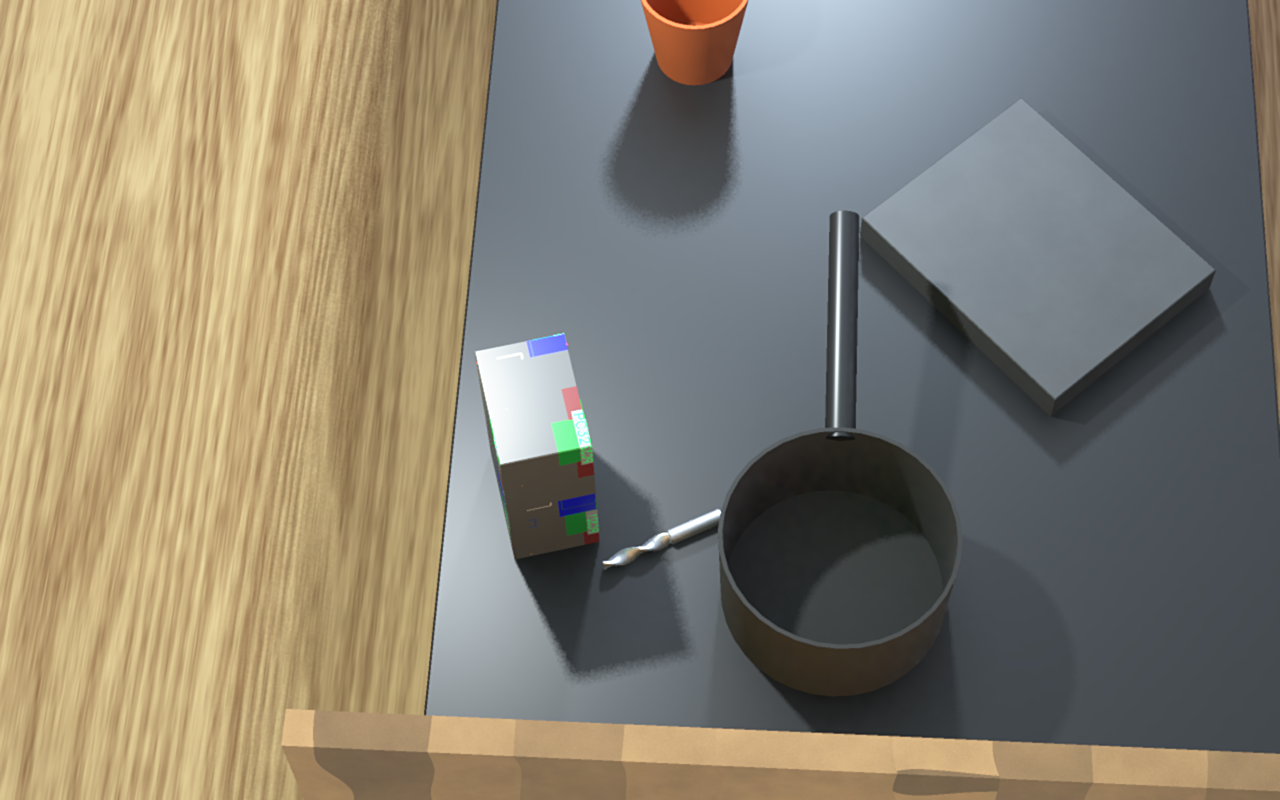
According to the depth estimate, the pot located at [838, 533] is 1.84 m from the camera.
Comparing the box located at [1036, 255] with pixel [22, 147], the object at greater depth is pixel [22, 147].
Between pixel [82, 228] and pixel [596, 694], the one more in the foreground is pixel [596, 694].
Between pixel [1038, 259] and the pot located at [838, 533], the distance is 0.27 m.
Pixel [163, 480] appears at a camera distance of 2.72 m.
